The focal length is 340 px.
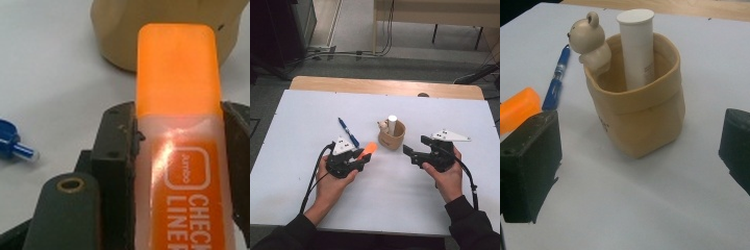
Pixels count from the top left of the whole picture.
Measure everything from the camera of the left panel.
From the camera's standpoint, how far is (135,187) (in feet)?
0.267

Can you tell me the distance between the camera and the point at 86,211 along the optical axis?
0.205ft

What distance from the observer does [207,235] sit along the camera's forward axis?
0.074 meters

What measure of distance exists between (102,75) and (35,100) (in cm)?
4.0

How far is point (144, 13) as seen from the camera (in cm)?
16.3

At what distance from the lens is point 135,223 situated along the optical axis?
0.079 meters

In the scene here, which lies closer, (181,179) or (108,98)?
(181,179)

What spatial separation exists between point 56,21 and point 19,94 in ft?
0.211

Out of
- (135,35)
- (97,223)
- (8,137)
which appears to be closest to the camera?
(97,223)

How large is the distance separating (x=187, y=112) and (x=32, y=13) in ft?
0.544

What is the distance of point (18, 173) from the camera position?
151 mm

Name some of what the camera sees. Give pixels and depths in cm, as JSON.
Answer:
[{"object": "tan paper pouch", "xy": [181, 3], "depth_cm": 15.7}, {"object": "orange highlighter", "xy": [181, 143], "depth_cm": 8.3}]

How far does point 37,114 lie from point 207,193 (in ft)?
0.376

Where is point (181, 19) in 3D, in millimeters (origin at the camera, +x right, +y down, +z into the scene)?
(27, -50, 162)

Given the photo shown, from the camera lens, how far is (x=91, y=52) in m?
0.204

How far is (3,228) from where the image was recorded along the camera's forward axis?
135mm

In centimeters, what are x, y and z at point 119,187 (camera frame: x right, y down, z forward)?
(-0.1, 1.3, 7.4)

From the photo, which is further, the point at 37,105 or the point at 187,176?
the point at 37,105
